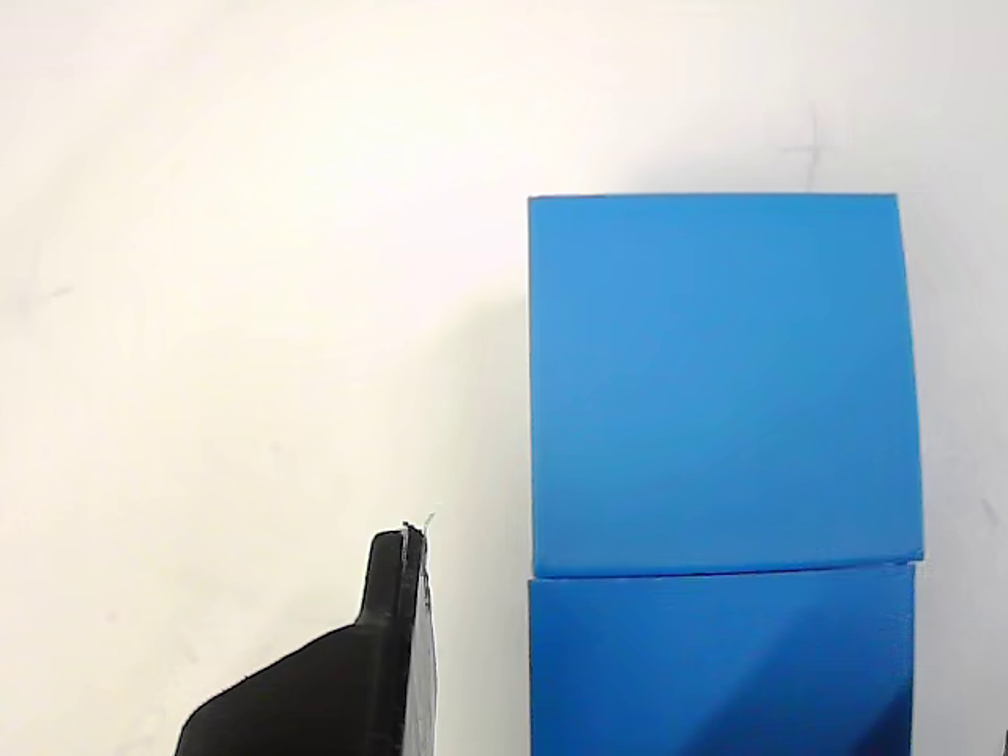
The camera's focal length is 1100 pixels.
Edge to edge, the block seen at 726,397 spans 5.3 centimetres.
